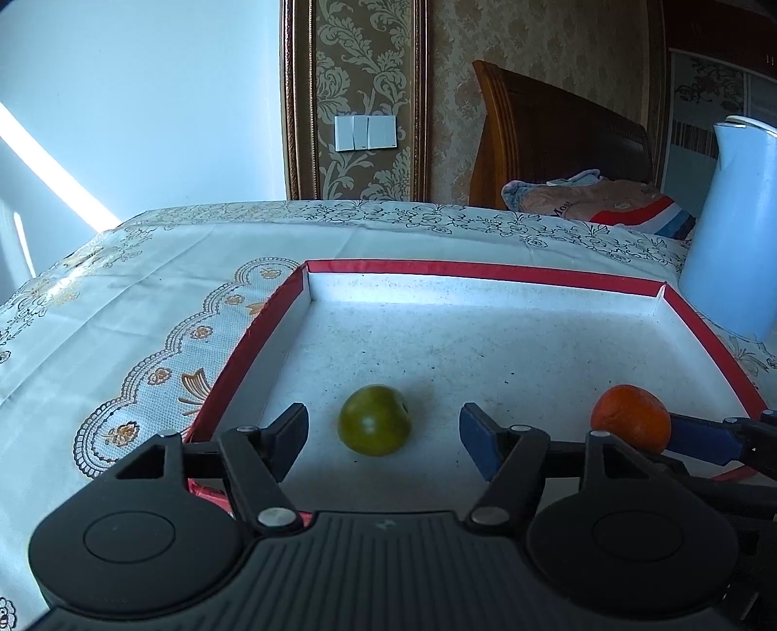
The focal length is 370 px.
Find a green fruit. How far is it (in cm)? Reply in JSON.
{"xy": [374, 420], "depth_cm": 15.2}
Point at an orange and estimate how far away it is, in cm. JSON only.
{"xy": [630, 416], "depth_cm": 12.5}
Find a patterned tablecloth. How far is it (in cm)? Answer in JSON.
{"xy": [146, 301], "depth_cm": 29.4}
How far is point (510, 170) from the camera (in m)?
1.035
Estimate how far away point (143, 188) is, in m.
0.658
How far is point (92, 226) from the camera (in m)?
0.621
